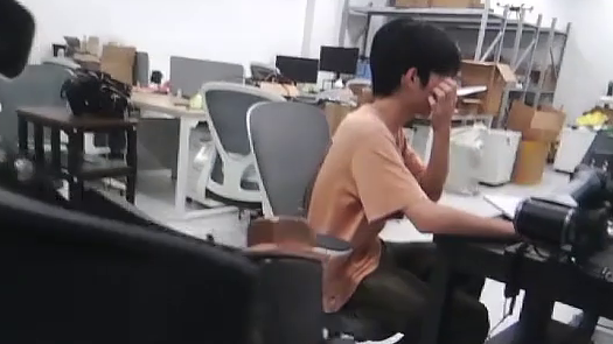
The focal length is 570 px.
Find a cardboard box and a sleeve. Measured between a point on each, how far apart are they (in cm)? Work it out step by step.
Cardboard box: pixel (542, 124), depth ≈ 621.3 cm
Sleeve: pixel (389, 189), depth ≈ 144.8 cm
Offset across the image ≈ 271.8 cm
Depth offset = 621.3 - 144.8 = 476.5 cm
Total distance = √(offset across the image² + depth offset²) = √(271.8² + 476.5²) = 548.6 cm
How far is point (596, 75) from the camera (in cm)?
628.9
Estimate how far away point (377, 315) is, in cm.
165.5
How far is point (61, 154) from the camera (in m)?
2.292
